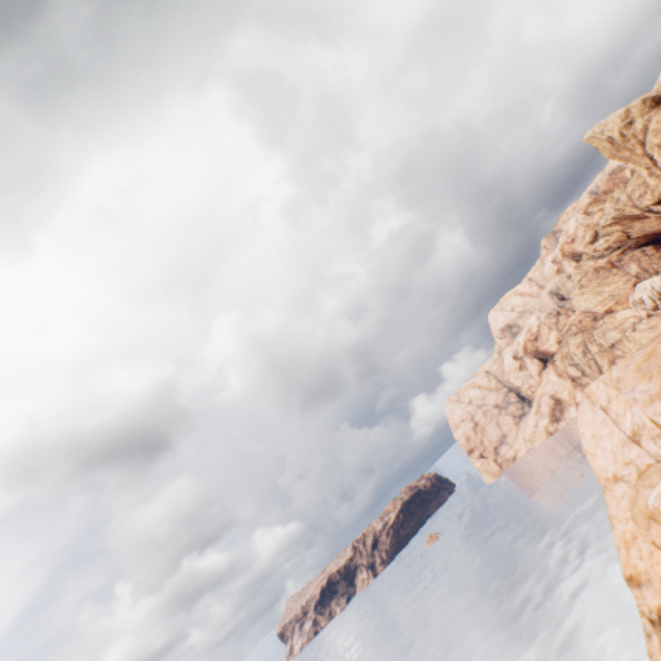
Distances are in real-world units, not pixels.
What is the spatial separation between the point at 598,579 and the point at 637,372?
42400 mm

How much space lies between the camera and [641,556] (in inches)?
1465

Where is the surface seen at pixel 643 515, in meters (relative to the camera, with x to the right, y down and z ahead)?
(20.68, 12.21, 34.75)

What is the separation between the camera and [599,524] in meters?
73.8

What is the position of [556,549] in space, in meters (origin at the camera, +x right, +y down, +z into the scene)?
(34.24, 33.25, 79.14)

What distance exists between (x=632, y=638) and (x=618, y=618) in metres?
4.32

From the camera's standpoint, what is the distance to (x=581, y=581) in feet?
212

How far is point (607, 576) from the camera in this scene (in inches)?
2386

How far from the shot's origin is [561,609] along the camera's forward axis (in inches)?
2484

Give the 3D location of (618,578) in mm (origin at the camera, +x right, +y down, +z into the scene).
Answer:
(32025, 27666, 58545)

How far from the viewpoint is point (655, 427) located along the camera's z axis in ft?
106

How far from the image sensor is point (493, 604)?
81370 millimetres

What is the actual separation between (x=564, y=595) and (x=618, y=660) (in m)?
18.5

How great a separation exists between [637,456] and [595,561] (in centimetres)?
3903

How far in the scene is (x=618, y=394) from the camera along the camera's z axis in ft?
118

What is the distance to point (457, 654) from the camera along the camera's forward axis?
252 ft

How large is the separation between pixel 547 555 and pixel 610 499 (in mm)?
47817
